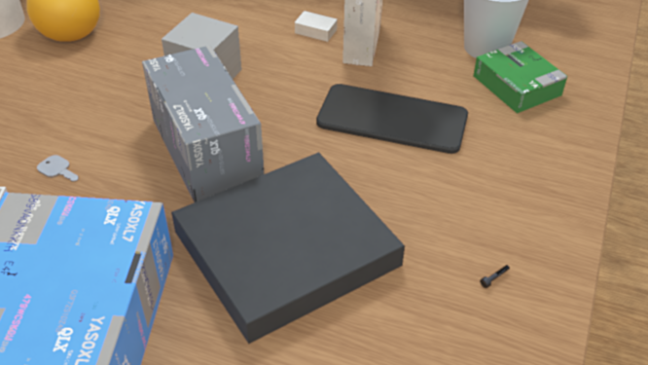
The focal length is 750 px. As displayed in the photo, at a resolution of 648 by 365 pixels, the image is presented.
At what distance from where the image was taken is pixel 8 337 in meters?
0.521

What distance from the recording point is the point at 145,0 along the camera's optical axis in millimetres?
959

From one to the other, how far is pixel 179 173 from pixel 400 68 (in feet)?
0.946

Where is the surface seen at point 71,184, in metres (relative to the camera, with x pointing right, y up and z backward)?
(-0.238, -0.002, -0.723)

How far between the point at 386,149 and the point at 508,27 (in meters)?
0.216

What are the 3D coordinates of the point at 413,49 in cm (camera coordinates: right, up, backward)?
(10.6, 15.9, -89.1)

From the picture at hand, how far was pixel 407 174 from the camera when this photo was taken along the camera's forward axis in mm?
737

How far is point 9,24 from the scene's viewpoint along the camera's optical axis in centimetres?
89.4

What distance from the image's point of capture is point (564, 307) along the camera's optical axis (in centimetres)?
62.3

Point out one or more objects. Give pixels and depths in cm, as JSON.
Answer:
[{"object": "bolt", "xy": [487, 280], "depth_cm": 63.1}, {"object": "box", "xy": [203, 121], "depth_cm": 67.4}, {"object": "cup", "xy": [489, 15], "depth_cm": 82.6}, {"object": "phone", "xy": [393, 118], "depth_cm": 78.6}]

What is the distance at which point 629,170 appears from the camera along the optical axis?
6.010 ft

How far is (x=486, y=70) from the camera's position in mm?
826

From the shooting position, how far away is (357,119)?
0.784 m
